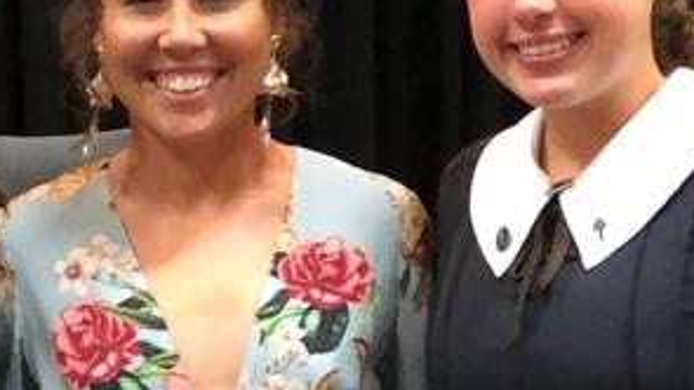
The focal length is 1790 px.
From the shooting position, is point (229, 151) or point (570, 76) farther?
point (229, 151)

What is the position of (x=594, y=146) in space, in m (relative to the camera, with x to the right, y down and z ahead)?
(0.23, -0.04, 1.67)

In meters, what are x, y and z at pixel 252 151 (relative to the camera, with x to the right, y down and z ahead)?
(-0.11, -0.05, 2.02)

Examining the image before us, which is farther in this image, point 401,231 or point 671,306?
point 401,231

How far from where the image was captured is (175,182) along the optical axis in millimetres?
1979

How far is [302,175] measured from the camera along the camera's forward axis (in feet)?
6.56

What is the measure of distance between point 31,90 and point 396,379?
9.28ft

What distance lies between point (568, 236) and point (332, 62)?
9.91 feet

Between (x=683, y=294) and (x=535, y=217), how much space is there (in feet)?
0.58

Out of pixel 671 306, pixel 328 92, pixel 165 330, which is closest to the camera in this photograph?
pixel 671 306

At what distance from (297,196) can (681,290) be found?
551 mm

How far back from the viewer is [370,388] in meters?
1.90

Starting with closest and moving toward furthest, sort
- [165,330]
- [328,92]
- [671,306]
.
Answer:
1. [671,306]
2. [165,330]
3. [328,92]

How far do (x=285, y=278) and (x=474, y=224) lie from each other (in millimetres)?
253

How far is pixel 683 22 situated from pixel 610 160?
23 cm

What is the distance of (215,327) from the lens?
189 centimetres

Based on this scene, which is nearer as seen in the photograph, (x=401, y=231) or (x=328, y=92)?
(x=401, y=231)

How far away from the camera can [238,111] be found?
6.38 ft

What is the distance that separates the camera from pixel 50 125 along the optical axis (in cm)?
458

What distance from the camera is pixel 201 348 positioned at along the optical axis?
6.15 feet

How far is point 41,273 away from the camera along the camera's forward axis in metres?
1.92

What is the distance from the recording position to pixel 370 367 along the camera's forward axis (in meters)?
1.90

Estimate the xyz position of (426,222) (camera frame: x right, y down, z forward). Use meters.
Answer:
(0.09, 0.03, 2.00)
